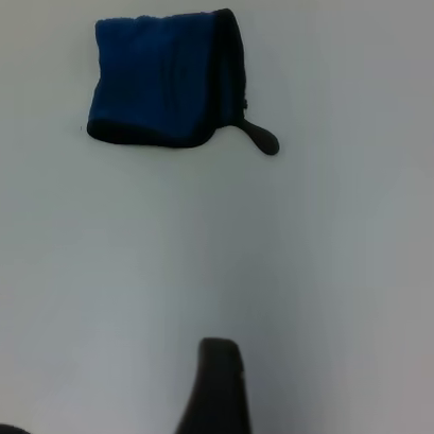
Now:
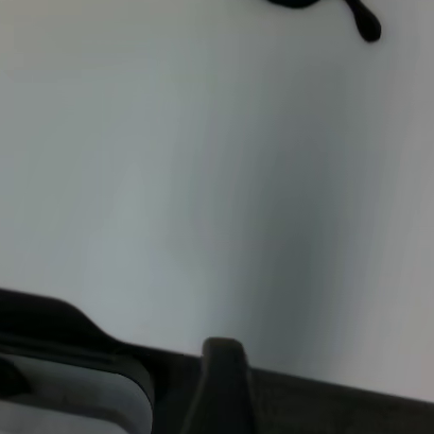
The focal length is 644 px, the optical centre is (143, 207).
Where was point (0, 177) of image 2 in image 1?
out of view
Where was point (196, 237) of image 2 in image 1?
[132, 317]
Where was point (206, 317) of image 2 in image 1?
[159, 402]
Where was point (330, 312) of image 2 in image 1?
[285, 367]
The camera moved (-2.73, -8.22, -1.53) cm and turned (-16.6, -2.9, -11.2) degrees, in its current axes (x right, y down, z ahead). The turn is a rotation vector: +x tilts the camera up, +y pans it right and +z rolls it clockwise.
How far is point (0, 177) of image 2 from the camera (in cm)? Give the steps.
Match in image 1: out of view, so can't triangulate
Depth ≈ 50.5 cm
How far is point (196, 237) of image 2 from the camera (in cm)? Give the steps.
Match in image 1: (132, 317)
Lens distortion: small
With the camera's turn undone = (132, 317) rotated by (16.6, 2.9, 11.2) degrees = (162, 129)
Parallax in y = 129 - 237 = -108 px
Pixels from centre = 129 - 207 = -78 px
Depth = (focal length · move down - pixels from centre · move ahead) / parallax = (644 · (-8.22) - (-78) · (-1.53)) / (-108) = (-5293.68 - 119.34) / (-108) = -5413.02 / (-108) = 50.1 cm
